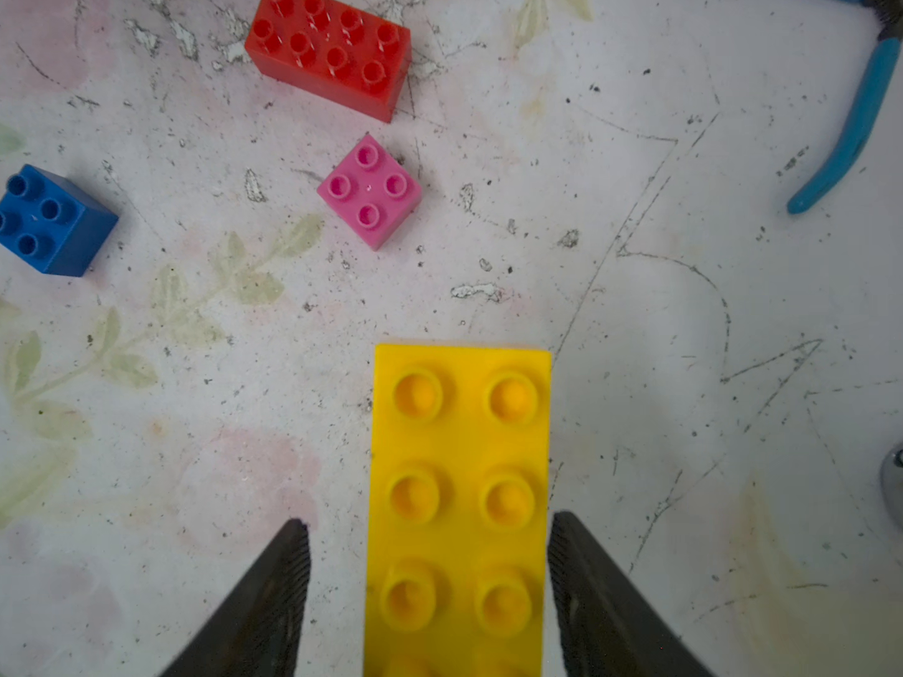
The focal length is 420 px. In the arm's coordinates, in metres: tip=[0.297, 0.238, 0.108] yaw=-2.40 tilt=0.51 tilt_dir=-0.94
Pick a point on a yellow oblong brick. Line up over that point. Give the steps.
Yellow oblong brick: at (457, 506)
Spot straight below the gripper: (427, 540)
Gap right in the picture ≈ 0.003 m
Gap up in the picture ≈ 0.017 m
Picture right, in the arm's axes = (cos(yaw), sin(yaw)) = (cos(-2.40), sin(-2.40)) = (-0.737, -0.675)
Picture up, in the arm's axes = (-sin(yaw), cos(yaw)) = (0.675, -0.737)
Move = gap right * picture right + gap up * picture up = 0.003 * (-0.737, -0.675) + 0.017 * (0.675, -0.737) = (0.009, -0.015) m
New position = tip + move = (0.297, 0.238) + (0.009, -0.015) = (0.306, 0.223) m
Length of the move = sqrt(0.009^2 + (-0.015)^2) = 0.017 m
Lined up to begin with (within 0.02 m)? 0.017 < 0.02, so yes
